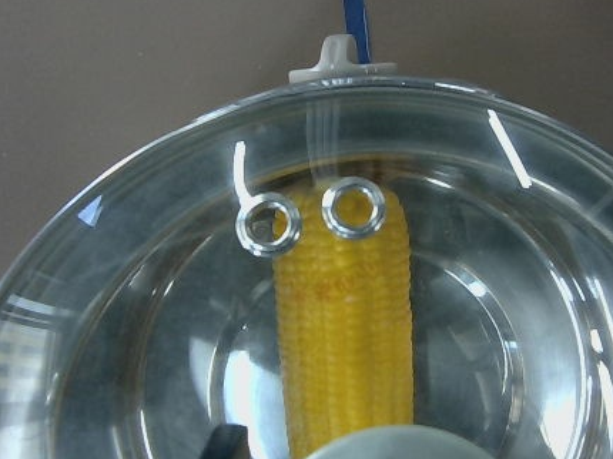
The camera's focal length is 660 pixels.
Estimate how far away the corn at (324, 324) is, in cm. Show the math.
Real span ≈ 4.9 cm
Endpoints: (278, 326), (410, 323)
Span in the image = √((410 − 278)² + (326 − 323)²) = 132 px
Depth = focal length × real span ÷ span in the image = 660 × 4.9 ÷ 132 = 24.5 cm
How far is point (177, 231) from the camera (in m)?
0.205
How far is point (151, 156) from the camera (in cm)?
18.2
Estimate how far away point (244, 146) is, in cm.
19.2
